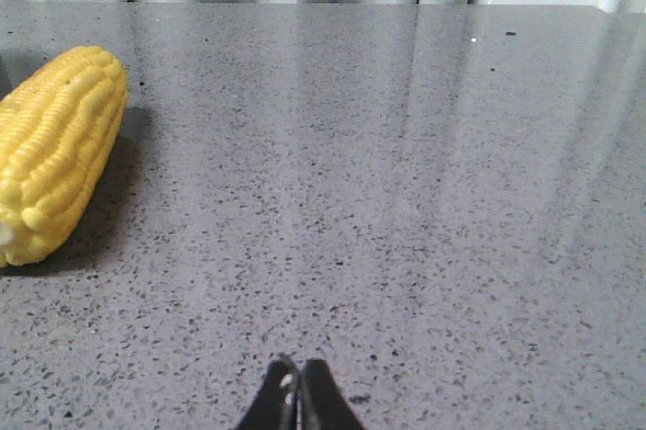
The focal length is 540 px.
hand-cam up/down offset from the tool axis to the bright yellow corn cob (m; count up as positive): +0.030
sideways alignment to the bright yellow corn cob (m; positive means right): -0.094
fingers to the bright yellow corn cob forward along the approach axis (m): 0.086
